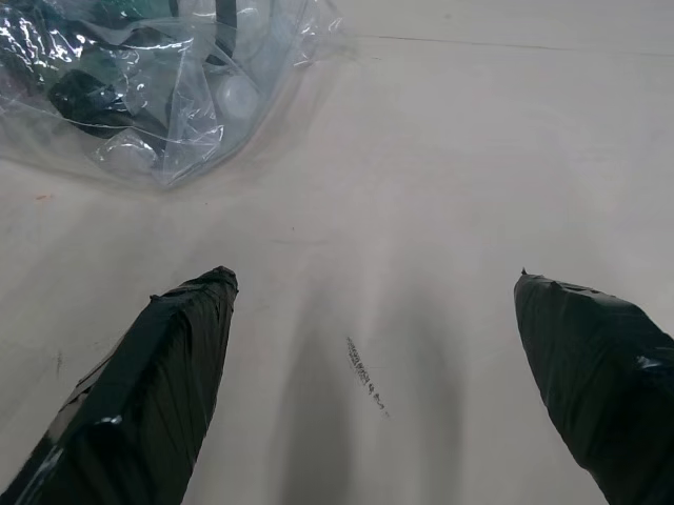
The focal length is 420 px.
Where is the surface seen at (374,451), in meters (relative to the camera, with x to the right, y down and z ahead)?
(0.012, 0.057, 0.119)

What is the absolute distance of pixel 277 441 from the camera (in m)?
0.122

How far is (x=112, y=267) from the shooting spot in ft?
0.546

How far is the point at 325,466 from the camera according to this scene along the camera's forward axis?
11.7cm

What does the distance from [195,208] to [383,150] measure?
0.098 meters

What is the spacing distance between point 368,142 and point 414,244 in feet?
0.243

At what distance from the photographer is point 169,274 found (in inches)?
6.44

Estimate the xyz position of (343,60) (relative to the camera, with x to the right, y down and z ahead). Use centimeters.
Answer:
(0.6, -13.0, 27.7)

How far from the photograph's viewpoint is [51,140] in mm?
199

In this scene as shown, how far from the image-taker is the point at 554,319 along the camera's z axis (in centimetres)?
8.3

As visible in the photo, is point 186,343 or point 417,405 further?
point 417,405

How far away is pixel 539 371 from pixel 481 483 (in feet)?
0.146

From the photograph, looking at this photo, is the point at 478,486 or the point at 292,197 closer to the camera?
the point at 478,486

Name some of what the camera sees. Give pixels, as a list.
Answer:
- clear bag (136, 84)

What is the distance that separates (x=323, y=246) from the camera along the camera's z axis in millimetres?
172

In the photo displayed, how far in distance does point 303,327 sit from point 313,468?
1.83 inches

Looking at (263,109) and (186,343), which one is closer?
(186,343)

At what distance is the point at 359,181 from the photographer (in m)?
0.198
